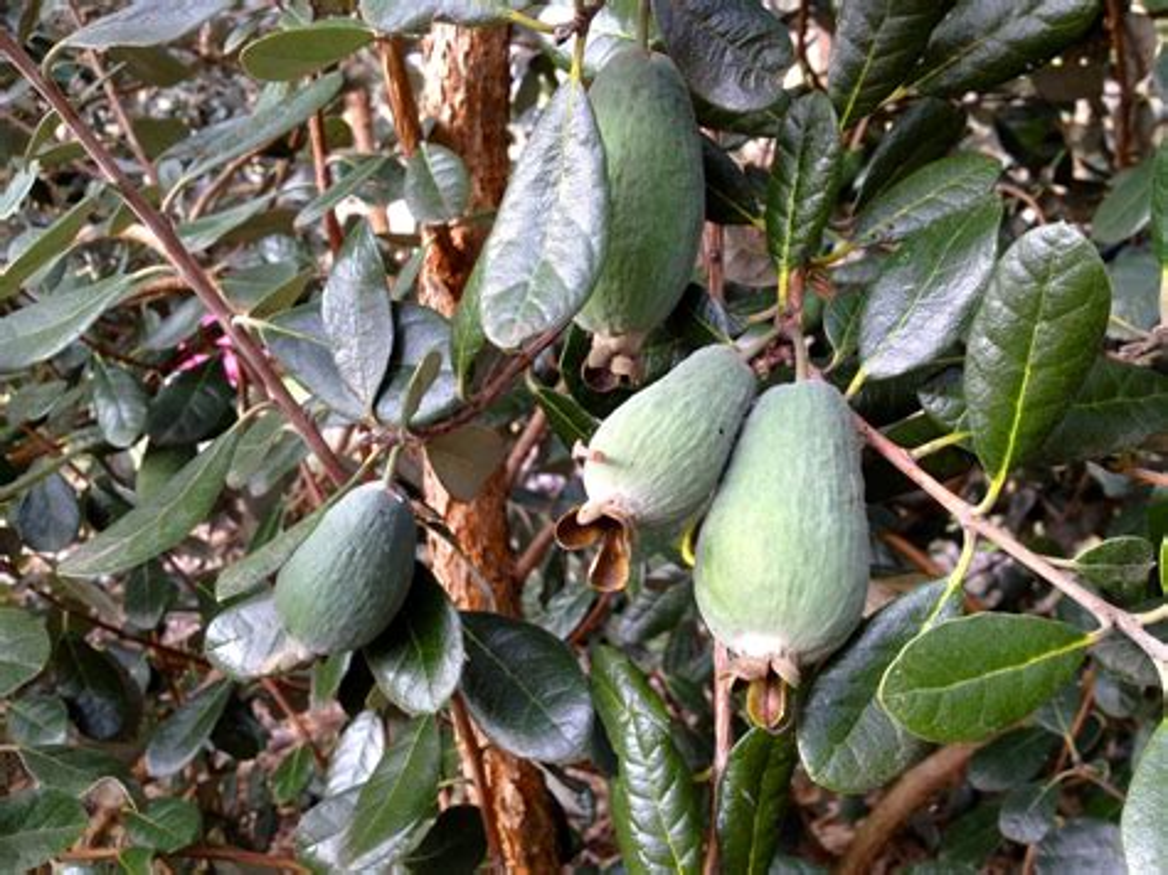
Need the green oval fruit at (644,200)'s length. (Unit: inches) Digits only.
2.5
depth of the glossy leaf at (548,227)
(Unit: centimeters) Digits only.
35.4
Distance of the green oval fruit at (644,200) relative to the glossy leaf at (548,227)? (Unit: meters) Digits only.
0.029
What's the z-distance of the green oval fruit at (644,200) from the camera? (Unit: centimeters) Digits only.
37.3
